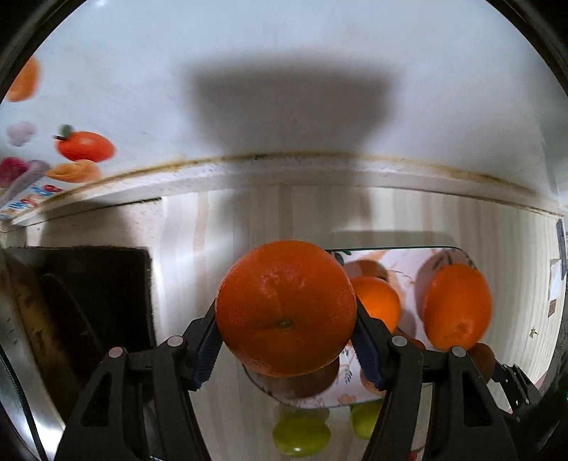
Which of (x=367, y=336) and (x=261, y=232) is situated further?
(x=261, y=232)

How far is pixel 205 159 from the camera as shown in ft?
0.579

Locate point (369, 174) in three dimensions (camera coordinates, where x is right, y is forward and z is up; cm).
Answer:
(7.8, 18.6, 6.2)

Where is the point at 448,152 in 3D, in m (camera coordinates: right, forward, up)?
(0.151, 0.148, 0.082)

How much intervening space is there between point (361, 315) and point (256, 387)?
0.579 feet

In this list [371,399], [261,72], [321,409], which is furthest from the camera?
[321,409]

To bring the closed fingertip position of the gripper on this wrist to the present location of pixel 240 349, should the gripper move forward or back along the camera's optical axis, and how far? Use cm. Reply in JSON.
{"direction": "back", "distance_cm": 5.4}

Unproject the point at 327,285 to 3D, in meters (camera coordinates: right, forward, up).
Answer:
(0.016, 0.079, -0.017)

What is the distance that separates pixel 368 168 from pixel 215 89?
0.142m

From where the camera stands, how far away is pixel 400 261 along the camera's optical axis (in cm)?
19.4

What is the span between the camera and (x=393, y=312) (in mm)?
150

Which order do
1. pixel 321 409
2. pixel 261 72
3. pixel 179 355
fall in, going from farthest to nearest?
pixel 321 409 > pixel 261 72 > pixel 179 355

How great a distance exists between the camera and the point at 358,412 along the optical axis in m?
0.161

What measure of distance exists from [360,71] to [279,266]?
0.103 metres

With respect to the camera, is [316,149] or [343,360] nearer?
[316,149]

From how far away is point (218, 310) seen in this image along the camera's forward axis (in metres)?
0.085

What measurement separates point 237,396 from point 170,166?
0.827ft

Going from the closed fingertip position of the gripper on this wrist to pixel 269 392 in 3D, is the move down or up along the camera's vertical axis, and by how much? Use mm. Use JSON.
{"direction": "down", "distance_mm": 107}

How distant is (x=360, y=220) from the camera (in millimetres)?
212

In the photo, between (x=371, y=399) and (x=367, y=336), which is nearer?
(x=367, y=336)

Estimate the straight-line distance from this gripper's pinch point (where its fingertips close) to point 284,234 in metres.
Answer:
0.091

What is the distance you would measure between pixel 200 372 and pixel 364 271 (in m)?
0.166

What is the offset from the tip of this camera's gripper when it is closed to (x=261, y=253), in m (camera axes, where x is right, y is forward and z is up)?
(-0.009, -0.046, 0.030)

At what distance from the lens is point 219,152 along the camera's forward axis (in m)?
0.168

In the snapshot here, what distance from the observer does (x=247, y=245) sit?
8.29 inches

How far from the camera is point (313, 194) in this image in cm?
21.5

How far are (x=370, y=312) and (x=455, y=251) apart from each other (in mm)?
130
